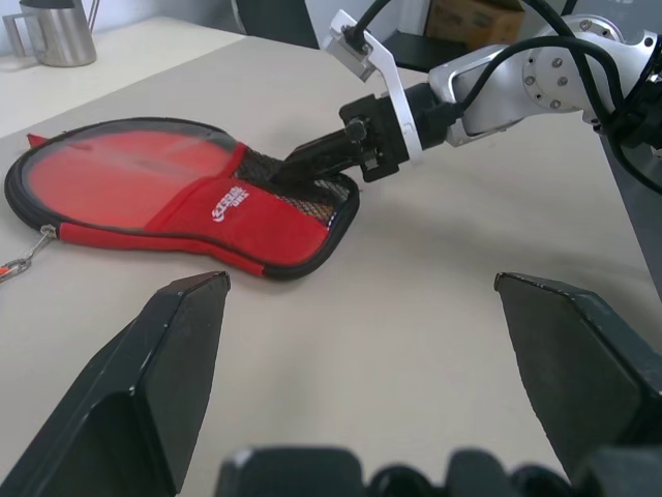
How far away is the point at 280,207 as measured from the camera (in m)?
0.321

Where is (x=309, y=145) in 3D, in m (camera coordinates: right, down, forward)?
(-0.021, -0.089, 0.340)

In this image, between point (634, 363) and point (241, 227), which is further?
point (241, 227)

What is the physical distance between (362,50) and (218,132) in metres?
0.188

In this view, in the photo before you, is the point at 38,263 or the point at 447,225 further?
the point at 447,225

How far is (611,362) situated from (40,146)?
457mm

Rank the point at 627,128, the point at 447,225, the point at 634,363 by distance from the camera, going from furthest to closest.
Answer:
the point at 447,225 → the point at 627,128 → the point at 634,363

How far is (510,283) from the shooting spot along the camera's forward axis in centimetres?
9.8

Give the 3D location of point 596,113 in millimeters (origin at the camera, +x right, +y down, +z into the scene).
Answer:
(174, -92, 268)

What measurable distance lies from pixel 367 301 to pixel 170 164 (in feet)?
0.754

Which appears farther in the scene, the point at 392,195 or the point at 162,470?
the point at 392,195

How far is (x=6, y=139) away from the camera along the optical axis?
392 millimetres

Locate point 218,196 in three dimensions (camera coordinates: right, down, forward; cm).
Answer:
(-9.2, -4.4, 32.4)

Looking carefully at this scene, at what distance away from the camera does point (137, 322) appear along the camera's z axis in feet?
0.224

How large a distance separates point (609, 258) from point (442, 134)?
0.575 ft

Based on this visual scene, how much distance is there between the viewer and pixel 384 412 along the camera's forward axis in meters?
0.212

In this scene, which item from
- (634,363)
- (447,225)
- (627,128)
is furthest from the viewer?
(447,225)

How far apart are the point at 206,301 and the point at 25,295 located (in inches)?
9.22

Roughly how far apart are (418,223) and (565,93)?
139mm

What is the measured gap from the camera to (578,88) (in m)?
0.267

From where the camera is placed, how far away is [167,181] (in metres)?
0.347

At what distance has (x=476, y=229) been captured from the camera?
0.346 metres

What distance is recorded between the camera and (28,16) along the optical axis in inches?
21.78
